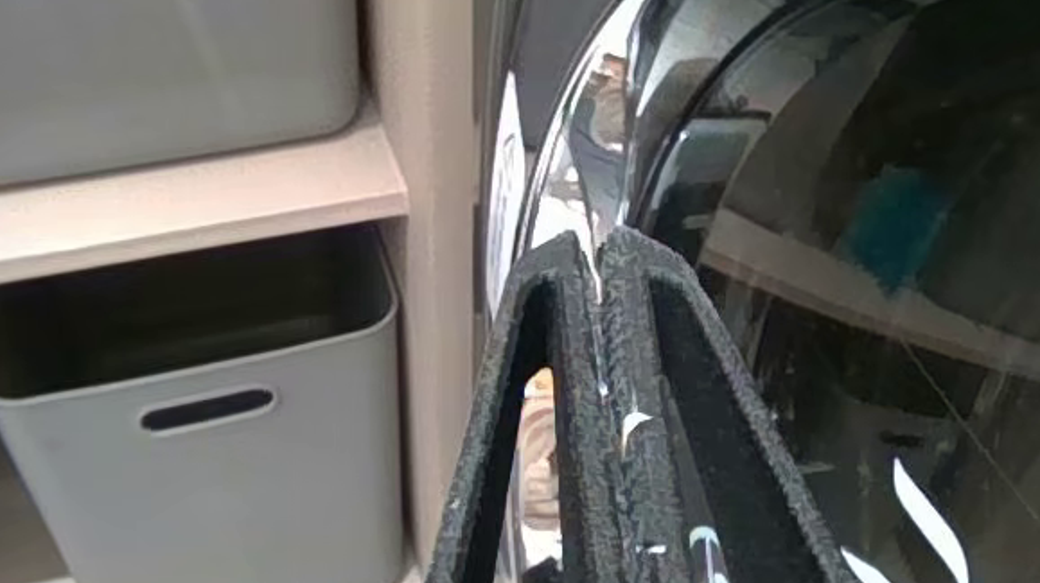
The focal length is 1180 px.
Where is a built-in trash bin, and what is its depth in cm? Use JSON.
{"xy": [164, 490], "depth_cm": 76.0}
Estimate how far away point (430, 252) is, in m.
0.619
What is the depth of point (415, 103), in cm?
57.8
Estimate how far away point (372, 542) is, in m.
0.869
